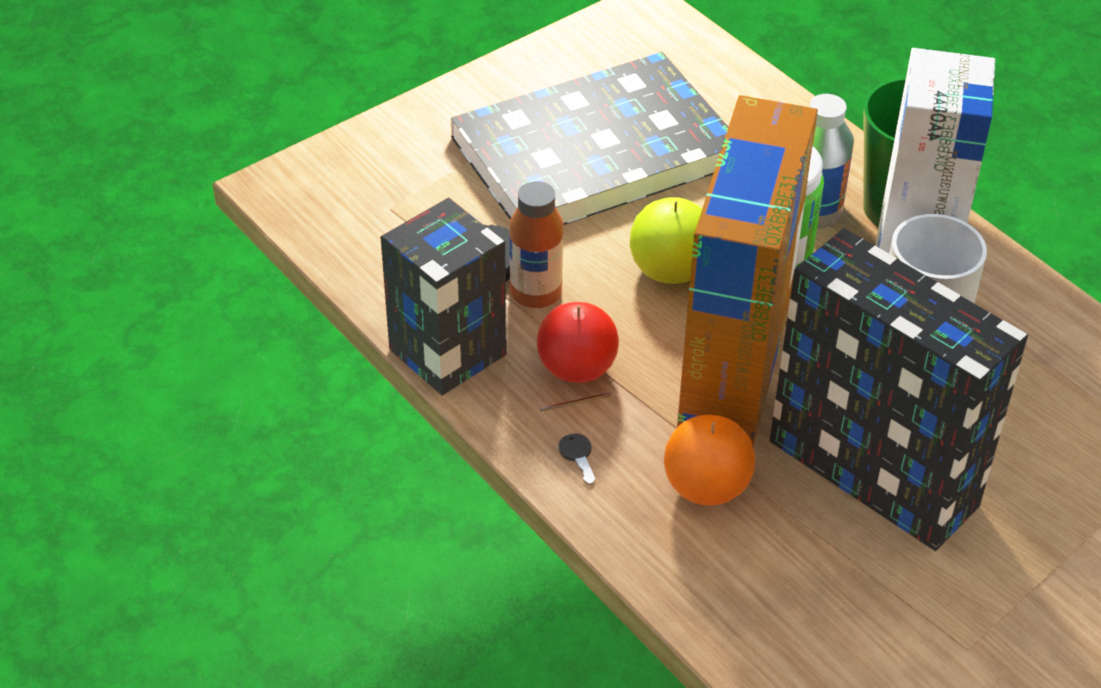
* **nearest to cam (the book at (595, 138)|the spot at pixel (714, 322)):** spot at pixel (714, 322)
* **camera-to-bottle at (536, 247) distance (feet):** 4.9
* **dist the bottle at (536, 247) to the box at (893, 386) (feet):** 1.1
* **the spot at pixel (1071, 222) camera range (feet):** 8.4
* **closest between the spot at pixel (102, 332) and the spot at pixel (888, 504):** spot at pixel (888, 504)
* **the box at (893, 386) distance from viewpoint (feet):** 4.3
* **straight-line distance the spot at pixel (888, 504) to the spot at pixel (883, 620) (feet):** 0.3
